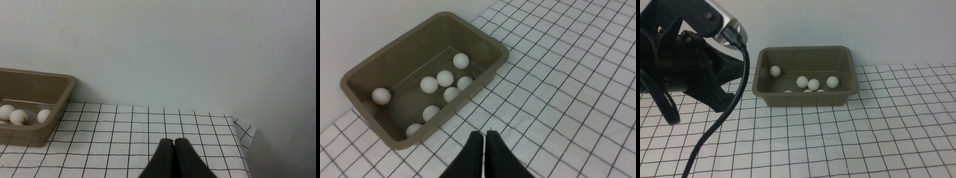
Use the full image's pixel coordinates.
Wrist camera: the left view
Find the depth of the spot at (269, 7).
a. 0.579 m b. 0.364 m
a.

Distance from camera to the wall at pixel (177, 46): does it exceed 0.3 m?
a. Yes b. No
a.

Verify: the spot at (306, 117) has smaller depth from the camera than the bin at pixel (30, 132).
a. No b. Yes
a.

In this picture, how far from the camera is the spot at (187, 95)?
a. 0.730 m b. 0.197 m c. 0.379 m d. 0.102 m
a.

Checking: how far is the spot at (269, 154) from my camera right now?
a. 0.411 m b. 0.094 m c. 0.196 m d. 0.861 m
d.

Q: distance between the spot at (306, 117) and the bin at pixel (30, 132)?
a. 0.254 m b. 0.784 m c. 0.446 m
b.

